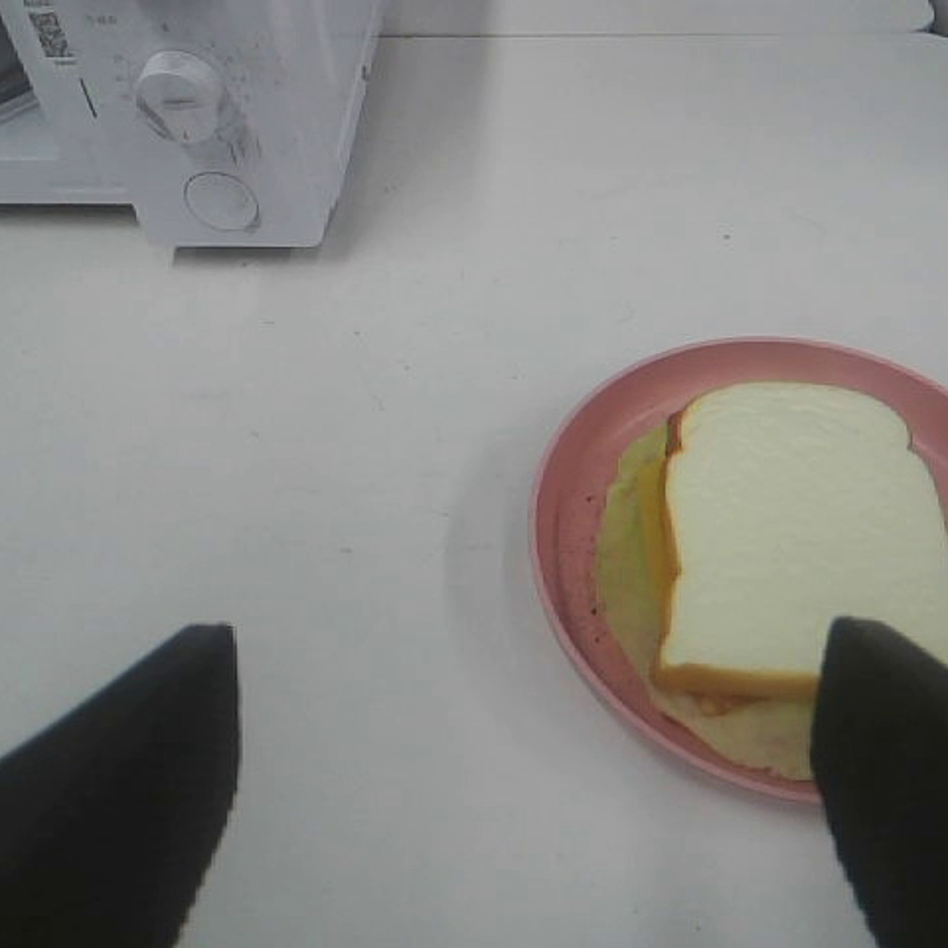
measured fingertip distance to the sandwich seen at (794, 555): 25.1 cm
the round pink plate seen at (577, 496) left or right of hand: right
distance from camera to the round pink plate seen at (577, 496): 42.3 cm
